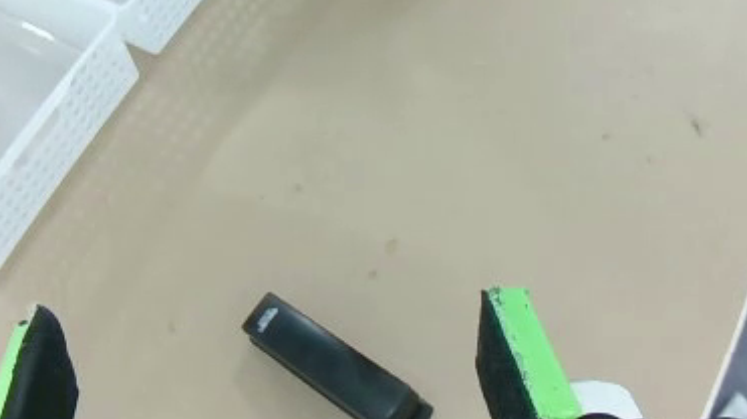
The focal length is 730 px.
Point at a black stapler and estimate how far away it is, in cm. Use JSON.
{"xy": [335, 369], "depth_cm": 39.0}
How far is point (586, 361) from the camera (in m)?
0.404
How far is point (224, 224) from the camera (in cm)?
48.9
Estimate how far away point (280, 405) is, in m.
0.422
